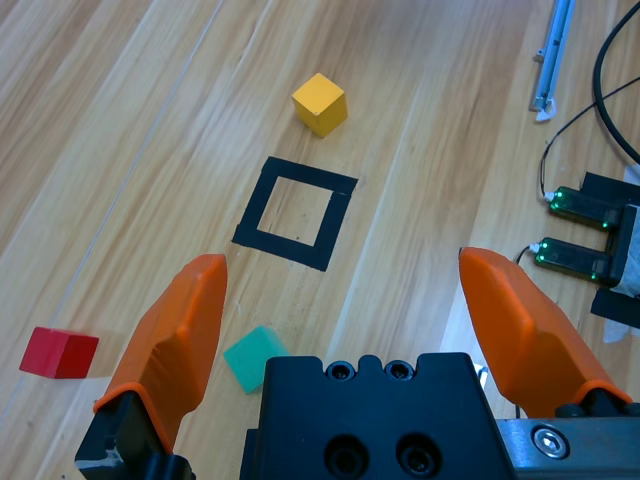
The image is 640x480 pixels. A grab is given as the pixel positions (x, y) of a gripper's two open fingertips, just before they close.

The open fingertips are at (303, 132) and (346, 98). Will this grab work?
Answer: Yes

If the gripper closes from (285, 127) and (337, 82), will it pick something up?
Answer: Yes

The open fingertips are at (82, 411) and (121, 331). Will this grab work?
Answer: No

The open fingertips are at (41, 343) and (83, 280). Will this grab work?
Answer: No

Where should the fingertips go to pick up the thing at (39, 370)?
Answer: [[47, 391], [85, 315]]

